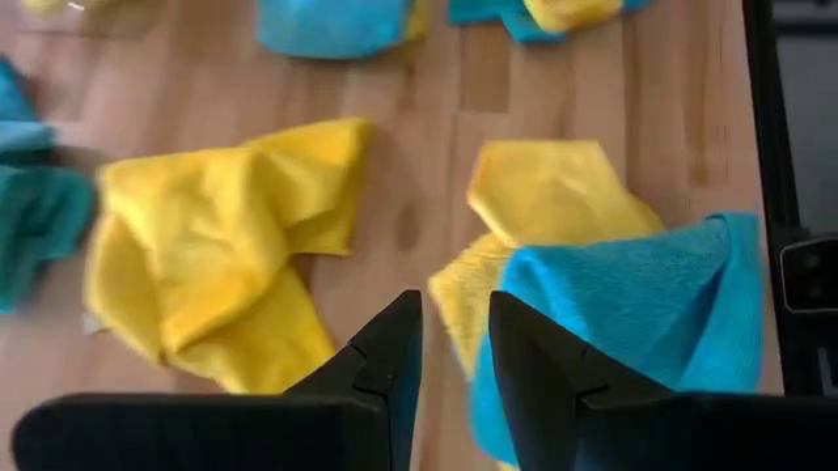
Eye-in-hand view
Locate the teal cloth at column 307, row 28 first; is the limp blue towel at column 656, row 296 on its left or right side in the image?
Right
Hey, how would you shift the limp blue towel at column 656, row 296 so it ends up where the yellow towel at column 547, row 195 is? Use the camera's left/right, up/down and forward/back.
3.4 centimetres to the left, 5.4 centimetres up, 6.1 centimetres forward
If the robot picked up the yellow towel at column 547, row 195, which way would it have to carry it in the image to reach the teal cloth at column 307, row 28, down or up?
Up
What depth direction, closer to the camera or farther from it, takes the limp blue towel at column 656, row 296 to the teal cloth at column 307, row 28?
Farther
